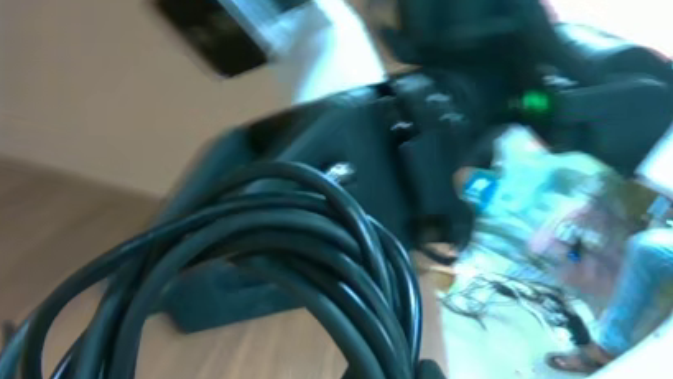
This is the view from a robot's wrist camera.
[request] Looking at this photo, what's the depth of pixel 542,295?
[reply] Approximately 259.8 centimeters.
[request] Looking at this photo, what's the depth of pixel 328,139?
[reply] Approximately 17.3 centimeters.
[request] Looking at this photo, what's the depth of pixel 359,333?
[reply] Approximately 8.5 centimeters.
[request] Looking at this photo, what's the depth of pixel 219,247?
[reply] Approximately 9.8 centimeters.
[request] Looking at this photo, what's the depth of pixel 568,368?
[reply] Approximately 214.0 centimeters.
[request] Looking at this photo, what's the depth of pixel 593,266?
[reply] Approximately 251.8 centimeters.
